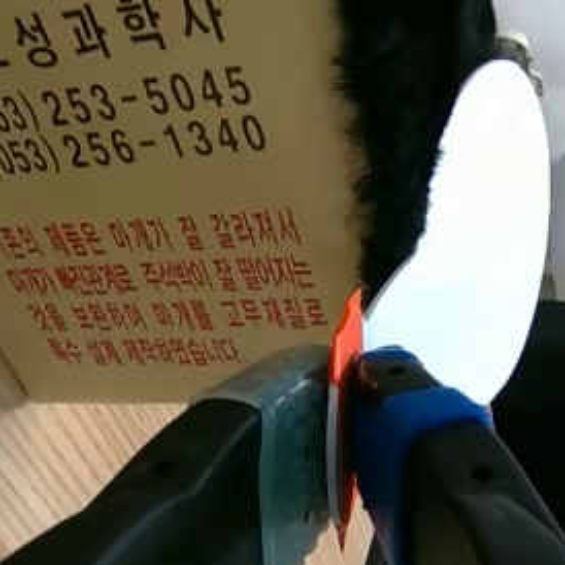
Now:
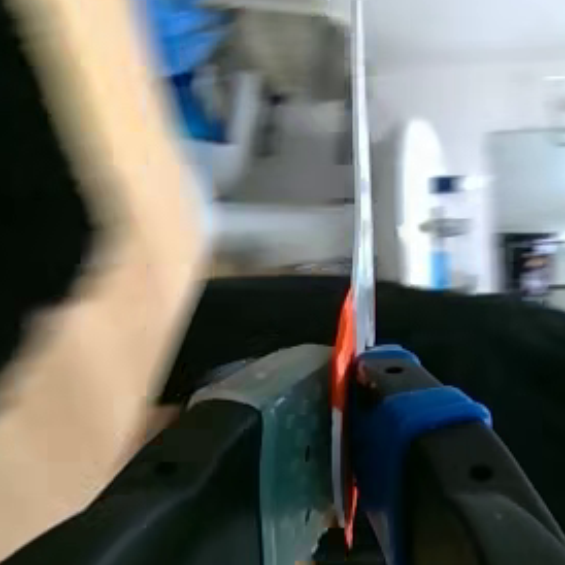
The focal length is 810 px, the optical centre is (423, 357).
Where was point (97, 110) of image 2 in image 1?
hidden
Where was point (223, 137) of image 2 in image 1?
hidden
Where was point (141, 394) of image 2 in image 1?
hidden
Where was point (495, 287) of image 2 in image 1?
out of view
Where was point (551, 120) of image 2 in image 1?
out of view
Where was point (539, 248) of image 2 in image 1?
out of view
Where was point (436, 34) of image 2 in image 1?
out of view
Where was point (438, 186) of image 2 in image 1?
out of view
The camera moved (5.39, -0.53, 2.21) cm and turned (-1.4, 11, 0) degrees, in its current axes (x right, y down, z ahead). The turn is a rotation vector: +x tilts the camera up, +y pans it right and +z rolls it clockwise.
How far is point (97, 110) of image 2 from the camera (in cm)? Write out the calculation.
Same point in image 1: hidden, so can't triangulate
Depth ~ 39.2 cm
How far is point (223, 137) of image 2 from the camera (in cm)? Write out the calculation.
Same point in image 1: hidden, so can't triangulate
Depth ~ 207.7 cm
